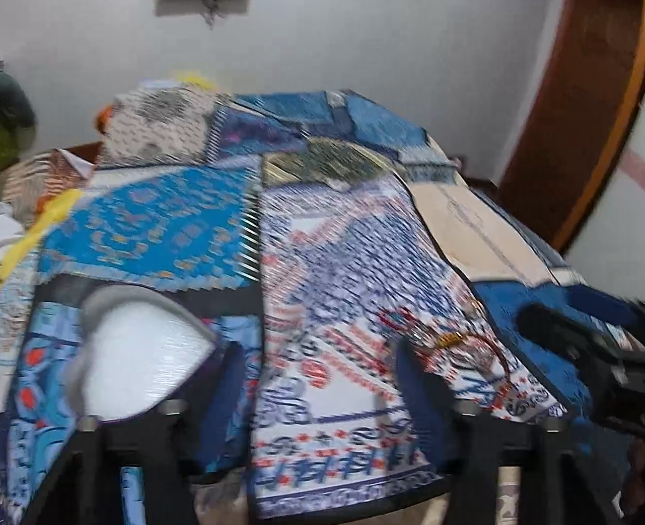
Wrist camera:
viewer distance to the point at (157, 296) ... 0.179m
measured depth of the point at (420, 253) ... 0.241m
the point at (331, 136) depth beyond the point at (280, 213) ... 0.336m
